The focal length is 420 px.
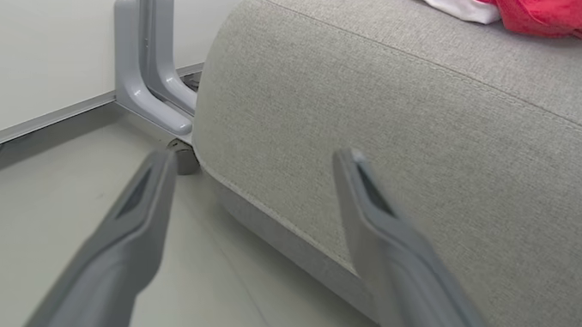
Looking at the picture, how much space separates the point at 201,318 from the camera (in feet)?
1.617

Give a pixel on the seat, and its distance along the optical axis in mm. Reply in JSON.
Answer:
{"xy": [490, 160], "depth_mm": 320}

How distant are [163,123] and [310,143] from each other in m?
0.351

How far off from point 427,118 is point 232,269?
33.5 centimetres

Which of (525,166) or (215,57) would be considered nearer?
(525,166)

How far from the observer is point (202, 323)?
1.602ft

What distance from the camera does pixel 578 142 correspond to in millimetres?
297

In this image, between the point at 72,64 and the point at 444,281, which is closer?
the point at 444,281

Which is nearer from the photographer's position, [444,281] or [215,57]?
[444,281]

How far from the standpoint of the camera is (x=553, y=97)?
1.021 feet

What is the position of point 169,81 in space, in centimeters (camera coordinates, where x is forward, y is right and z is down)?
(74.7, -22.2, -15.0)

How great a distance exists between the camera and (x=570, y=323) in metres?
0.323

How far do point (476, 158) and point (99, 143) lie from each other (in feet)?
1.935

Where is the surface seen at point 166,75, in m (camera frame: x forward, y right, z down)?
(0.746, -0.229, -0.162)

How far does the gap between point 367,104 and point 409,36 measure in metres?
0.069

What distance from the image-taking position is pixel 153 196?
0.278ft

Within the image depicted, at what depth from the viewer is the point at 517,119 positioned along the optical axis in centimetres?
31.1

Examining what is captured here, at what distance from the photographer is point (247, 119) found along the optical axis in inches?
17.41
